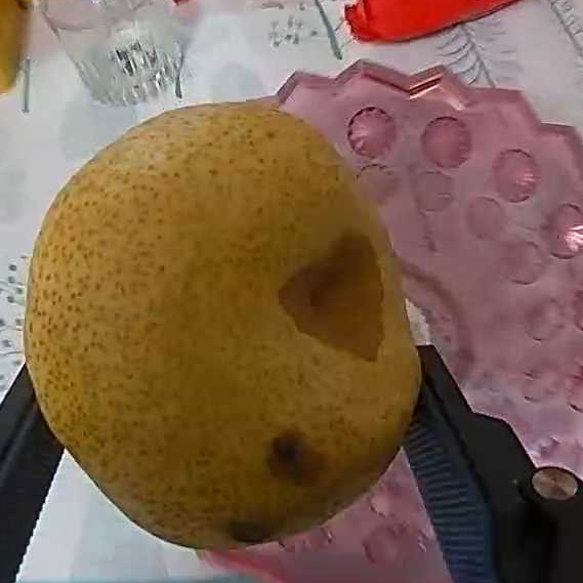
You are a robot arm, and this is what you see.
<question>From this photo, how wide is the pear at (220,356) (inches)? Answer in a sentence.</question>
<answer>The pear at (220,356) is roughly 2.3 in across.</answer>
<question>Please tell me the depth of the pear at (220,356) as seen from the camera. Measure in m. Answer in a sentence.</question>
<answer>Seen from the camera, the pear at (220,356) lies at a depth of 0.080 m.</answer>
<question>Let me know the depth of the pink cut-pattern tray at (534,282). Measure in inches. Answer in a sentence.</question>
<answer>Measured from the camera, the pink cut-pattern tray at (534,282) is 12.3 in away.</answer>
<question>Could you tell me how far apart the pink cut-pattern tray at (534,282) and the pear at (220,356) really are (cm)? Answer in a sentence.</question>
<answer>The vector from the pink cut-pattern tray at (534,282) to the pear at (220,356) has a length of 28.7 cm.</answer>
